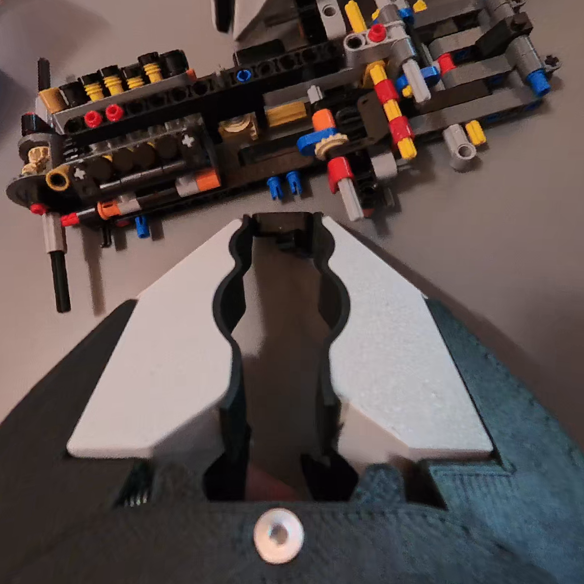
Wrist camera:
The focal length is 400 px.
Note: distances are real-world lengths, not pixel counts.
distance from the point at column 517, row 559 to the point at column 505, row 179 - 140 millimetres
the point at column 33, row 109 farther than the point at column 505, row 179 by - 25 millimetres
dist the point at column 33, row 109 to the point at column 325, row 300 - 175 millimetres
